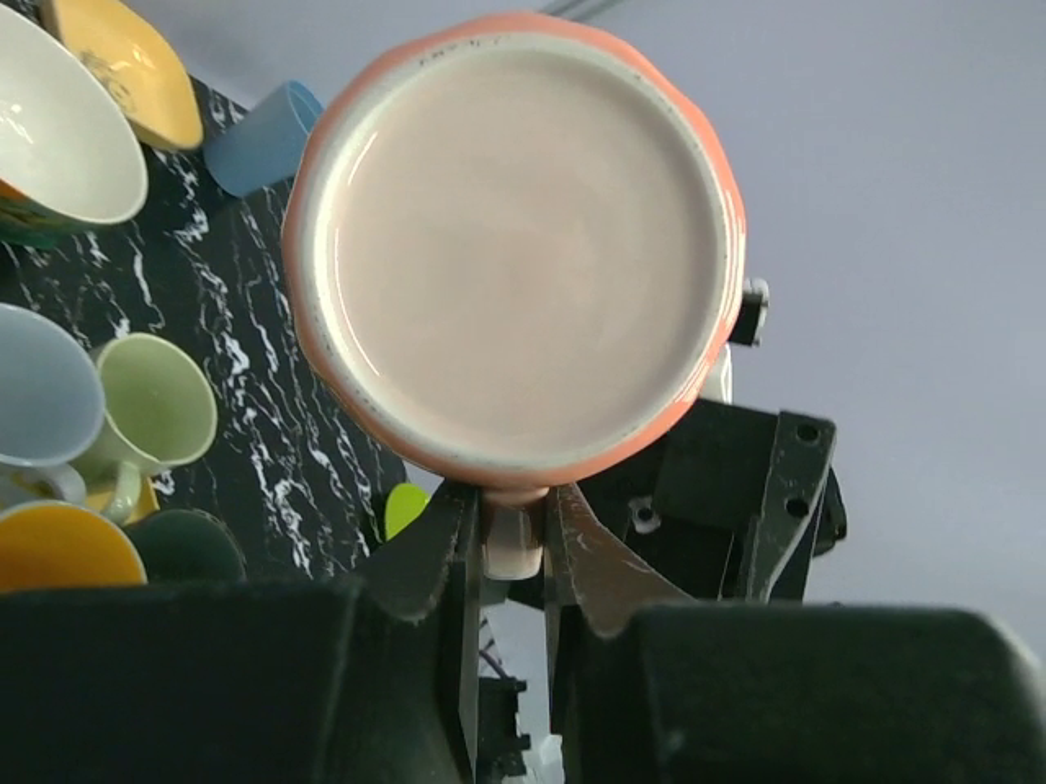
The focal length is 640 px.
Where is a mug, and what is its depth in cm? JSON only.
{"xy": [514, 224], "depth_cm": 10.5}
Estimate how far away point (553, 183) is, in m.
0.104
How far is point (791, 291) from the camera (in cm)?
78.7
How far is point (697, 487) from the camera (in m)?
0.250
